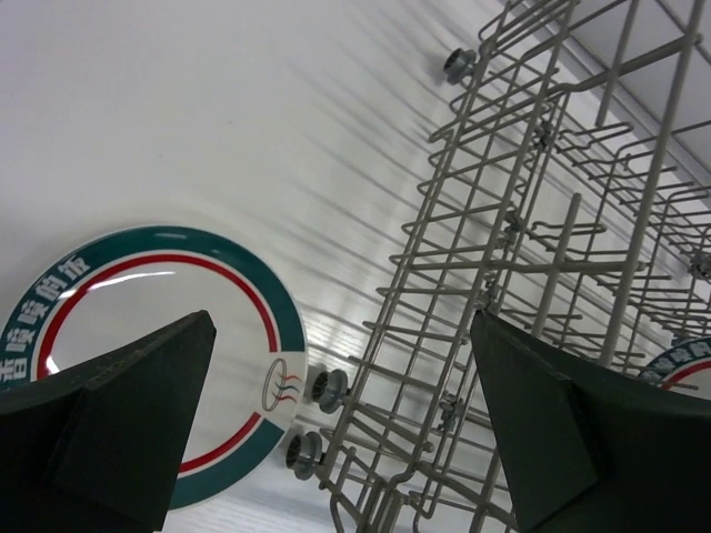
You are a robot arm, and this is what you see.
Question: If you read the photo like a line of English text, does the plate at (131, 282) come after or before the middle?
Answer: before

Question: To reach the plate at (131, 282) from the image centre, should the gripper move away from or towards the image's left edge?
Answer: towards

